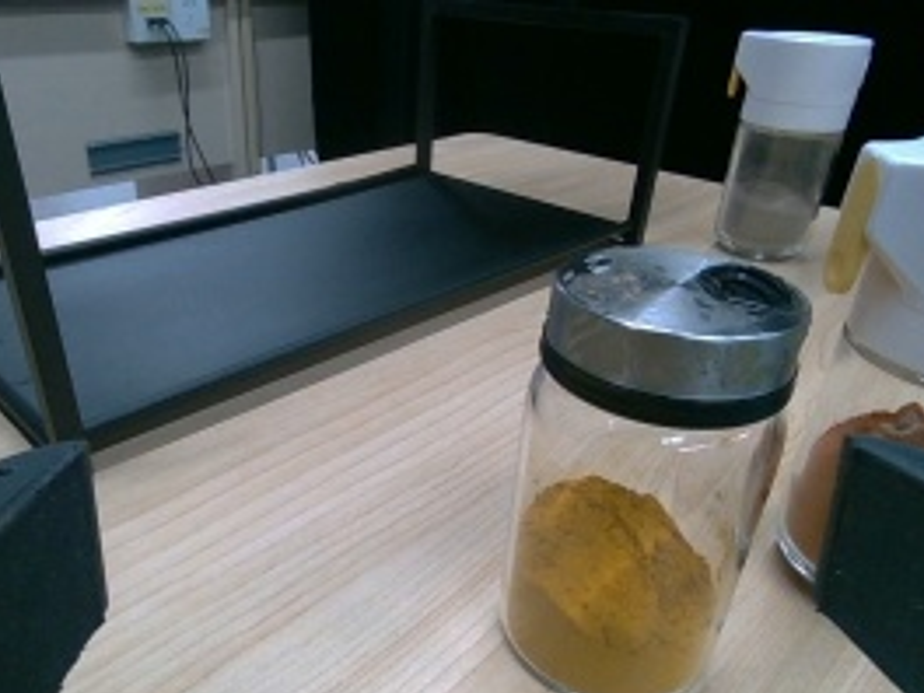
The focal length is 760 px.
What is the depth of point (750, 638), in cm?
23.6
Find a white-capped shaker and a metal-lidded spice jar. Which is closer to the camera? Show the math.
White-capped shaker: pixel (803, 68), depth ≈ 44.9 cm
Metal-lidded spice jar: pixel (673, 334), depth ≈ 15.7 cm
Compare the depths: 15.7 < 44.9
Closer to the camera: metal-lidded spice jar
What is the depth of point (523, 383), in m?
0.371
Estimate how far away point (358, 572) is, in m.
0.257
